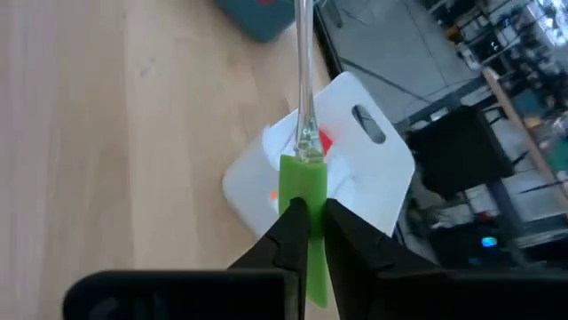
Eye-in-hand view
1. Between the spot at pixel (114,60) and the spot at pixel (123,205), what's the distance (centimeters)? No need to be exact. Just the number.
12
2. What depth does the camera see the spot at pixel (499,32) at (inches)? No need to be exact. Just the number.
138
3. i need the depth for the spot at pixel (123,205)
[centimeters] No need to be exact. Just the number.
19
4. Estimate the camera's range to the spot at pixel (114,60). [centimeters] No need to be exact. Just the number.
23
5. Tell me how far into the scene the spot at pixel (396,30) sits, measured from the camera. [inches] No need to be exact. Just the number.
157
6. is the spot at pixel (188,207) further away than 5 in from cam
Yep
